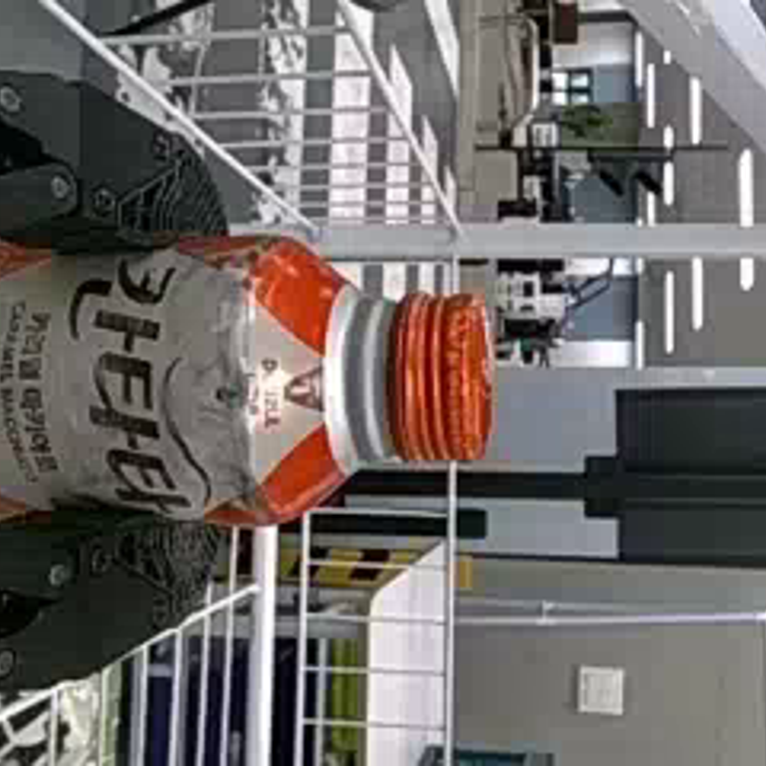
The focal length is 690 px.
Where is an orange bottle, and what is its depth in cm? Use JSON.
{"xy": [183, 381], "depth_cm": 13.0}
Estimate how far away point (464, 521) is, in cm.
151.7
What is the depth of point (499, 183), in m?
7.174
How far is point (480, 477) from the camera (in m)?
1.231
